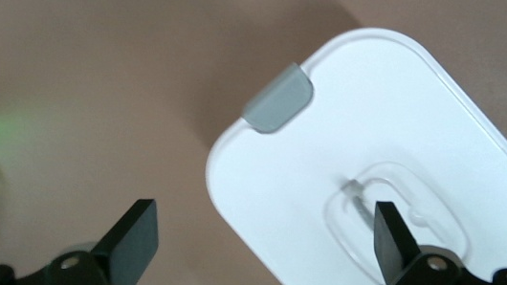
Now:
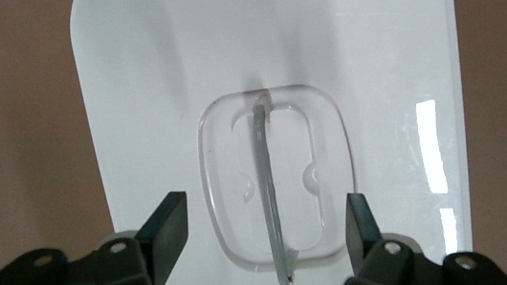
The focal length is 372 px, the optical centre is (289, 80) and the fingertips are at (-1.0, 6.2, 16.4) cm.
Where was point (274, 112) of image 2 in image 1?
[365, 190]
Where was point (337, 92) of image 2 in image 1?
[396, 156]
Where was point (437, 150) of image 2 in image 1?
[488, 157]
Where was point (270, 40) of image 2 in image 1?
[336, 151]
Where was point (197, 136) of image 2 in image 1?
[327, 229]
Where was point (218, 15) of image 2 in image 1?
[297, 155]
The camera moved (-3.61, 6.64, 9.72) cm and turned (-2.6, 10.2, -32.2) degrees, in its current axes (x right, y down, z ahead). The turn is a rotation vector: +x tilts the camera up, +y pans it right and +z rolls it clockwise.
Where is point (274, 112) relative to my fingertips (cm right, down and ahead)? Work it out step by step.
Same point in image 1: (365, 190)
Lens distortion: small
Corrected for the turn = (365, 190) rotated by (2.6, -10.2, 32.2) degrees = (237, 177)
Shift in y = 177 - 112 = 65 px
Pixels from centre = 177 - 80 = 97 px
Depth = (focal length * move down - pixels from centre * move ahead) / shift = (372 * 6.64 - 97 * 9.72) / 65 = (2470.08 - 942.84) / 65 = 1527.24 / 65 = 23.5 cm
Right of the camera = (x - centre x) * depth / focal length = (274 - 289) * 23.5 / 372 = -0.9 cm
Down from the camera = (y - centre y) * depth / focal length = (112 - 80) * 23.5 / 372 = 2.0 cm
Offset = (right, down, depth) - fingertips = (-0.9, 2.0, 23.5) - (-1.0, 6.2, 16.4) = (0.1, -4.2, 7.1) cm
Between the fingers? no
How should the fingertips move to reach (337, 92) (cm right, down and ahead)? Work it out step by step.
Same point in image 1: (396, 156)
Lens distortion: small
Corrected for the turn = (396, 156) rotated by (2.6, -10.2, 32.2) degrees = (280, 164)
Shift in y = 164 - 92 = 72 px
Pixels from centre = 164 - 80 = 84 px
Depth = (focal length * move down - pixels from centre * move ahead) / shift = (372 * 6.64 - 84 * 9.72) / 72 = (2470.08 - 816.48) / 72 = 1653.6 / 72 = 23.0 cm
Right of the camera = (x - centre x) * depth / focal length = (337 - 289) * 23.0 / 372 = 3.0 cm
Down from the camera = (y - centre y) * depth / focal length = (92 - 80) * 23.0 / 372 = 0.7 cm
Offset = (right, down, depth) - fingertips = (3.0, 0.7, 23.0) - (-1.0, 6.2, 16.4) = (4.0, -5.5, 6.6) cm
Between the fingers? no
